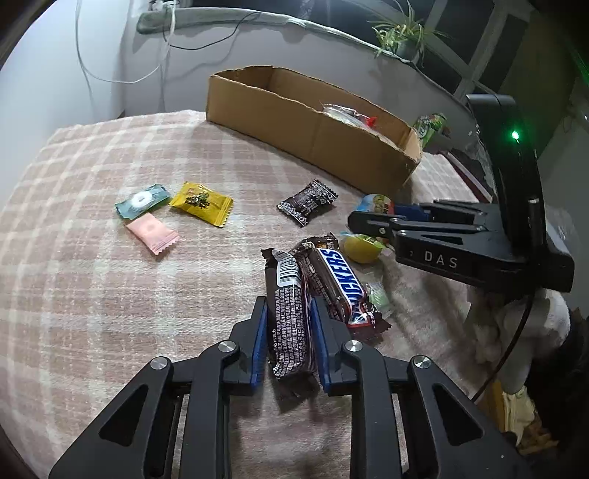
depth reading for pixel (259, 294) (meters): 0.135
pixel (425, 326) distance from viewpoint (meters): 0.150
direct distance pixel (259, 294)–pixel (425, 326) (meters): 0.133
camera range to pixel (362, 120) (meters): 0.276
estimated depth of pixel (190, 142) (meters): 0.211
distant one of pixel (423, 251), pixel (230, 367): pixel (423, 251)
